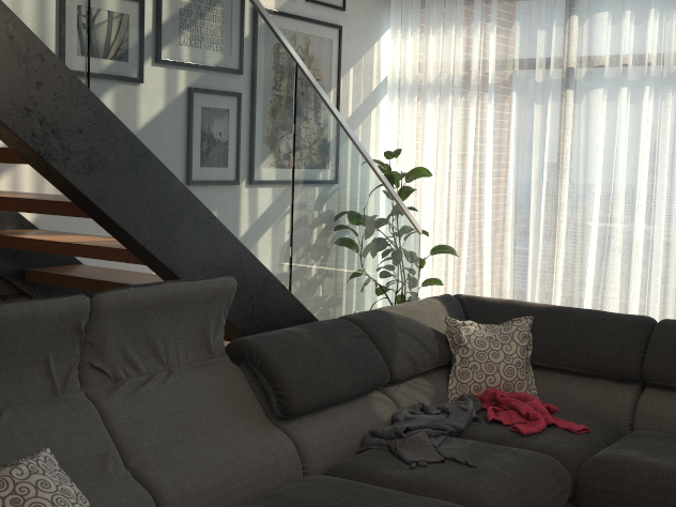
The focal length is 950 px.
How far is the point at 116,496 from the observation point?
249cm

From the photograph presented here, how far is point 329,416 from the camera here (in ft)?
10.9

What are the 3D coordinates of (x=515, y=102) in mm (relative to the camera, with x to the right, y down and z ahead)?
(1108, -949, 5957)

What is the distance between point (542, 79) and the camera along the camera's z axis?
5.70 metres

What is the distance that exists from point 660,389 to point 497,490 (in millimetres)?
1274

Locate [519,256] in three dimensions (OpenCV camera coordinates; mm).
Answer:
(1134, 16, 5967)

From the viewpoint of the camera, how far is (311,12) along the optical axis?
18.6ft

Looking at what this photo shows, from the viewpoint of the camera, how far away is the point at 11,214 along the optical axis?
4.00 metres

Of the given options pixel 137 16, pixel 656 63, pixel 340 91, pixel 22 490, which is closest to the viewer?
pixel 22 490

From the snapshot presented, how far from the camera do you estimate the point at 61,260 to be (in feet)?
13.9

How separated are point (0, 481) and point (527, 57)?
4.50m

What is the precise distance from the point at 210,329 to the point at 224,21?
3.55 feet

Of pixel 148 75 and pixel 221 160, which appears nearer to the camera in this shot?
pixel 148 75

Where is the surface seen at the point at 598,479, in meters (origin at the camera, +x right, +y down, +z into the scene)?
(0.88, 0.76, 3.22)

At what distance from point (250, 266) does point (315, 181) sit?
552mm

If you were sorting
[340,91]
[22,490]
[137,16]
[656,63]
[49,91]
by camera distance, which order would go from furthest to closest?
1. [340,91]
2. [656,63]
3. [137,16]
4. [49,91]
5. [22,490]

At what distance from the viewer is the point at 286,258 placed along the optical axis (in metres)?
3.73

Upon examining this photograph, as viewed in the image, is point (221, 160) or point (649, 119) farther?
point (649, 119)

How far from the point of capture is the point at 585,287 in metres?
5.77

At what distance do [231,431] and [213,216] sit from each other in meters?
0.76

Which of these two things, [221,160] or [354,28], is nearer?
[221,160]

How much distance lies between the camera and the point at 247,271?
137 inches

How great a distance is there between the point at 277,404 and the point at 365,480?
0.39m
